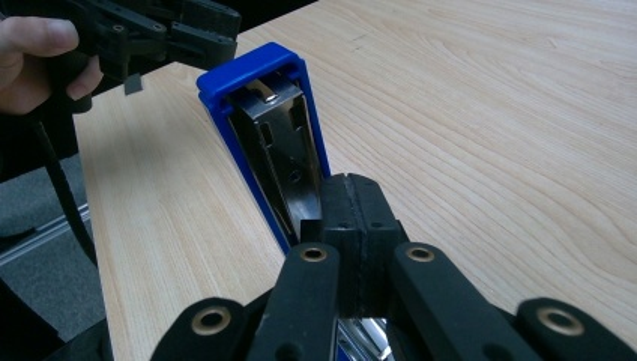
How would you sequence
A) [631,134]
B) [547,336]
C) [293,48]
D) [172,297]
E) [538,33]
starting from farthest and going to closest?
[293,48] → [538,33] → [631,134] → [172,297] → [547,336]

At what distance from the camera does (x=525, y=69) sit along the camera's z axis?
0.282 m

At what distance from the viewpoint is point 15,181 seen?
4.531ft

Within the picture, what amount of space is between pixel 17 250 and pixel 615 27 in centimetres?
157.2

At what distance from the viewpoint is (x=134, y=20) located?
0.611ft

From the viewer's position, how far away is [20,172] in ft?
4.023

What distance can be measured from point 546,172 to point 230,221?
8.17 inches

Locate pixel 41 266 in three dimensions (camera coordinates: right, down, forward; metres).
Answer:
(-0.901, 0.283, 1.056)

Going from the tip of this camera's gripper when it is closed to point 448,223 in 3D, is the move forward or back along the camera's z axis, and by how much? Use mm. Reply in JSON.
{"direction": "forward", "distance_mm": 81}

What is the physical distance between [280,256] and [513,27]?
0.331 meters

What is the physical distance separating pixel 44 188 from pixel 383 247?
1.675 meters

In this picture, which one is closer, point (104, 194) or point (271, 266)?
point (271, 266)

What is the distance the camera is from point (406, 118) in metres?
0.266

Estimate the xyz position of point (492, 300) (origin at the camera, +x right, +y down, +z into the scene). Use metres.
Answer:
(0.086, 0.059, 0.159)

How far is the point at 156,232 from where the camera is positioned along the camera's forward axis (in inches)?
8.96

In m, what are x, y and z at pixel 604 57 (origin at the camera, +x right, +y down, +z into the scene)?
(0.241, -0.103, 0.273)

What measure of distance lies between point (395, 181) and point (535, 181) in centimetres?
8.5

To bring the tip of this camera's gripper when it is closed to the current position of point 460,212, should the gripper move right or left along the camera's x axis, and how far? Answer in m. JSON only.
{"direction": "right", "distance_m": 0.077}

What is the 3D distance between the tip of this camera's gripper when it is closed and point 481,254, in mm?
108

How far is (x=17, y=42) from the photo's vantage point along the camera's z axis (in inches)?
6.78

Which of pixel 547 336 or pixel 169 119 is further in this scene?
pixel 169 119

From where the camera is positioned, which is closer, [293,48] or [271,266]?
[271,266]

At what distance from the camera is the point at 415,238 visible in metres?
0.190

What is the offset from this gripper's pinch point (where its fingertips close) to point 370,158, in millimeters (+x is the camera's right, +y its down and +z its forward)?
(30, -22, 128)

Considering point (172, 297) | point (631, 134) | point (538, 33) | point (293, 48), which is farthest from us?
point (293, 48)

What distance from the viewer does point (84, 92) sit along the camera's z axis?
229mm
